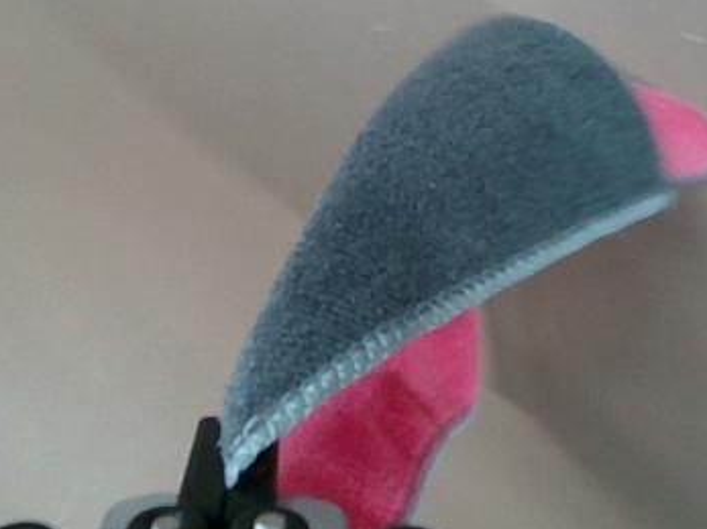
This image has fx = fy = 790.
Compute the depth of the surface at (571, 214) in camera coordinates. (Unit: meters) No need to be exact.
Roughly 0.17 m
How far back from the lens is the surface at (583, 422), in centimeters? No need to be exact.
Roughly 37 cm
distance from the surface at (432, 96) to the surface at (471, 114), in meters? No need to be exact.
Roughly 0.01 m
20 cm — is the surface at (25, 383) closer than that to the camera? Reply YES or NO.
NO
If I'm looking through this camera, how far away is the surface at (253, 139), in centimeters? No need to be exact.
Roughly 39 cm
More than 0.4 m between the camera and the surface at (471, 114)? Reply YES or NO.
NO
